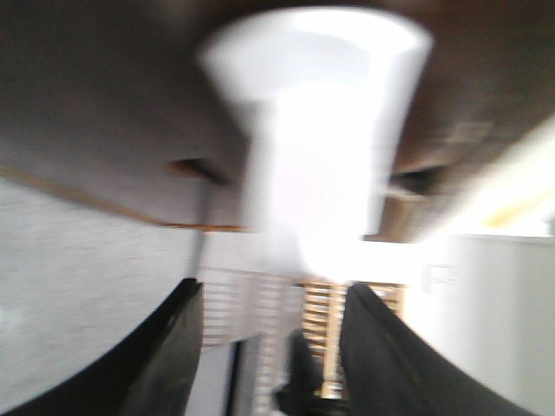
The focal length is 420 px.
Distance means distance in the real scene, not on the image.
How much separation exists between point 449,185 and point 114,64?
14.2 cm

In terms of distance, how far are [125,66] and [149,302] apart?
0.288m

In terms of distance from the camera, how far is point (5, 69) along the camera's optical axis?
10.4 cm

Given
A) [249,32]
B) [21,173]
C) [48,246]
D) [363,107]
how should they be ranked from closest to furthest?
[249,32] < [363,107] < [21,173] < [48,246]

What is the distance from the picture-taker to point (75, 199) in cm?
25.0

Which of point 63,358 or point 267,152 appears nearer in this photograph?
point 267,152

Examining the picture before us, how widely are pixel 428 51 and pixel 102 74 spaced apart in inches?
2.99

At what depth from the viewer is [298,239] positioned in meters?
0.103

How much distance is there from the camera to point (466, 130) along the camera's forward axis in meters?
0.126

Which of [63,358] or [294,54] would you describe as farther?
[63,358]

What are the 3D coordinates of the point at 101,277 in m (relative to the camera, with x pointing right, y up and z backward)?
(-0.118, -0.059, -0.286)

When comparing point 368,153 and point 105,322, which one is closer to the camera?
point 368,153

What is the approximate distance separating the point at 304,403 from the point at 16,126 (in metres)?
0.371

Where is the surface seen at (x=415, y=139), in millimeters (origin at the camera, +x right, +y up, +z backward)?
(43, 16, -134)

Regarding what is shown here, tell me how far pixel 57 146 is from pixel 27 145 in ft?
0.036

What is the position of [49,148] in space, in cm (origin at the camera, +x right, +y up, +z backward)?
(-8.6, 1.5, -16.2)

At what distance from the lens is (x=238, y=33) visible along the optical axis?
8.7cm

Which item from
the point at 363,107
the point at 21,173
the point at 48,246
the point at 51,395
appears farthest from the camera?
the point at 48,246

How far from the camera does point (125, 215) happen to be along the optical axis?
299 millimetres

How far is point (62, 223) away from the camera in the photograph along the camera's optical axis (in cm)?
24.5

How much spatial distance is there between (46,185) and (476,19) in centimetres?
21.1

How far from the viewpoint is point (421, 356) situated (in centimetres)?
7.4

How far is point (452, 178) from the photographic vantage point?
6.86 inches
